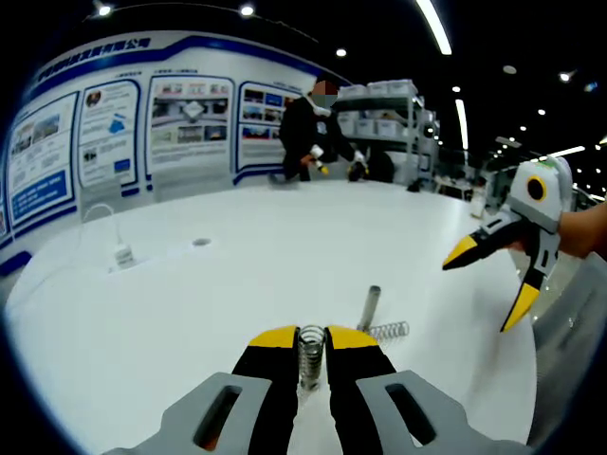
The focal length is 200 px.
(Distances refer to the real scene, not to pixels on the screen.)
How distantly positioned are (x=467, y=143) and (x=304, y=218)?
5847 mm

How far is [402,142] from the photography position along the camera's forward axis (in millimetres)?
1942

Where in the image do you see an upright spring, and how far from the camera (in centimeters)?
[310,350], 10.9 centimeters

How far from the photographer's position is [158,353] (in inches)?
5.20

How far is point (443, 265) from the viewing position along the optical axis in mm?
169

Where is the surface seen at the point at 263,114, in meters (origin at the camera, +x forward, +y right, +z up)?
(2.029, -0.511, 1.380)

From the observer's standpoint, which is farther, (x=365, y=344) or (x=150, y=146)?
(x=150, y=146)

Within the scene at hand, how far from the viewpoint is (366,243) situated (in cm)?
40.8

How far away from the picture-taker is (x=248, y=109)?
1891mm

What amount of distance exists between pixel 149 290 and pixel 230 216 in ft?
1.152

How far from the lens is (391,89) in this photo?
182.3 cm

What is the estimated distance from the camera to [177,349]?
0.473ft

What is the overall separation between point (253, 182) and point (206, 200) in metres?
1.611

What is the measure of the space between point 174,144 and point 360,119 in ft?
7.356

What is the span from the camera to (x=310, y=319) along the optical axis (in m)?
0.207

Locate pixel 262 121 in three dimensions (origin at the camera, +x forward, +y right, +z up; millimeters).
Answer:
(2060, -521, 1288)

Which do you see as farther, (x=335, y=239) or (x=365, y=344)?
(x=335, y=239)

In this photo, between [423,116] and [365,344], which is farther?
[423,116]
